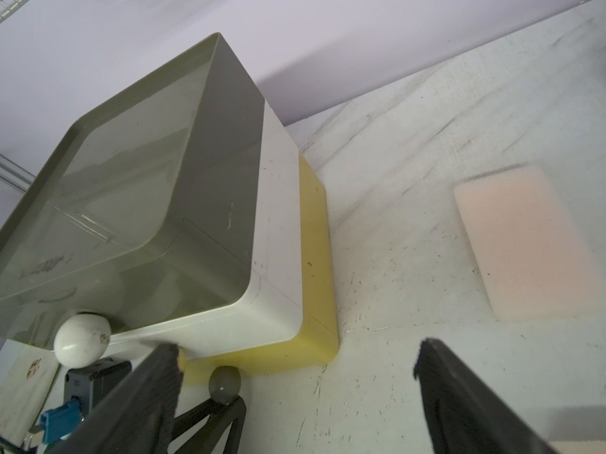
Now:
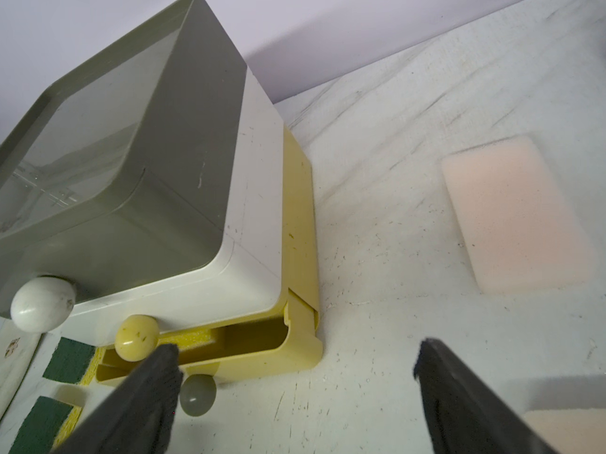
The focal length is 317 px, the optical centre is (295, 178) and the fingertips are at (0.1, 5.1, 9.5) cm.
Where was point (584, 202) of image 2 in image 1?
[595, 230]
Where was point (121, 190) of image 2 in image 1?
[162, 239]
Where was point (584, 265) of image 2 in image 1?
[597, 295]
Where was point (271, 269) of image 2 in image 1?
[293, 299]
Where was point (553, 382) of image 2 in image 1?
[572, 412]
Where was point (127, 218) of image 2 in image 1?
[166, 262]
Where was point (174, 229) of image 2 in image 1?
[209, 271]
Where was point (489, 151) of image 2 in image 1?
[500, 179]
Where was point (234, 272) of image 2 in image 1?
[261, 306]
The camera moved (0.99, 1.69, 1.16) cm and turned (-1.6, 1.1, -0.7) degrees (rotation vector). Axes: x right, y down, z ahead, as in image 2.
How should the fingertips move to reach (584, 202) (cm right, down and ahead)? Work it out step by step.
In image 1: (595, 230)
Lens distortion: small, but non-square pixels can throw off triangulation
Estimated depth: about 24.2 cm
Right of the camera = (x - centre x) * depth / focal length = (584 - 295) * 24.2 / 317 = 22.1 cm
Down from the camera = (y - centre y) * depth / focal length = (202 - 178) * 24.2 / 317 = 1.8 cm
From the fingertips = (right, down, depth) - fingertips = (22.1, 1.8, 24.2) - (0.1, 5.1, 9.5) = (22.0, -3.3, 14.7) cm
Would closing now pinch that exact spot? no
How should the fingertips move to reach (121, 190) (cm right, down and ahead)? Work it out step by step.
In image 1: (162, 239)
Lens distortion: small, but non-square pixels can throw off triangulation
Estimated depth: about 13.5 cm
Right of the camera = (x - centre x) * depth / focal length = (121 - 295) * 13.5 / 317 = -7.4 cm
Down from the camera = (y - centre y) * depth / focal length = (190 - 178) * 13.5 / 317 = 0.5 cm
From the fingertips = (right, down, depth) - fingertips = (-7.4, 0.5, 13.5) - (0.1, 5.1, 9.5) = (-7.5, -4.6, 4.0) cm
Would closing now pinch that exact spot? no
